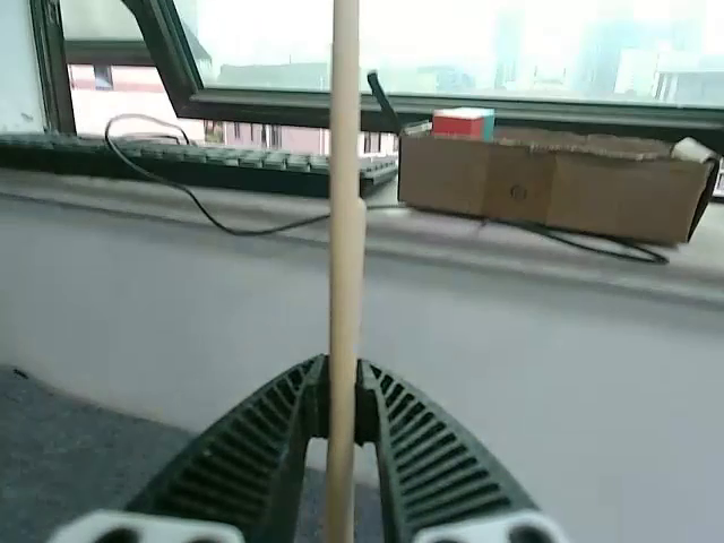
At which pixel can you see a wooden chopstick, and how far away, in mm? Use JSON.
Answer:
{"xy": [342, 170], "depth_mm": 108}

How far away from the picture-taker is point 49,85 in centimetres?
62.8

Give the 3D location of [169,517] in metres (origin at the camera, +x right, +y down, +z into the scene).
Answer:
(-0.030, 0.035, 0.074)

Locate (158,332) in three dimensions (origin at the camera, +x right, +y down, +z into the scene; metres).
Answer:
(-0.217, 0.060, 0.513)

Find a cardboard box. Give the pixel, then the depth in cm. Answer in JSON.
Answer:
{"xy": [543, 187], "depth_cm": 31.3}

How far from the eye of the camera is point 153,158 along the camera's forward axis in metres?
0.423

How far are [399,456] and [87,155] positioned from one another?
0.449 metres

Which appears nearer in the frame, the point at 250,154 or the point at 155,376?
the point at 250,154

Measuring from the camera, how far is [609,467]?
1.269 ft

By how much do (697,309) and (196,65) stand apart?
0.791 m

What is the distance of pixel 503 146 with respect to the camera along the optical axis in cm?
31.5

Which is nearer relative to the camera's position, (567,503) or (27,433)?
(567,503)

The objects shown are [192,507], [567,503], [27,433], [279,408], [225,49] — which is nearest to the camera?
[192,507]

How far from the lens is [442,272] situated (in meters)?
0.383

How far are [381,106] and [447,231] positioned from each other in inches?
13.91

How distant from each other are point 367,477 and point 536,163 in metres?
0.316

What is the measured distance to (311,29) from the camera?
0.752 meters

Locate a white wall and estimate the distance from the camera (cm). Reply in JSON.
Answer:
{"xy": [543, 362], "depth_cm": 37.7}

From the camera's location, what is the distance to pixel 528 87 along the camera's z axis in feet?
2.207

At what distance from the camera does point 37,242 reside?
0.534 meters
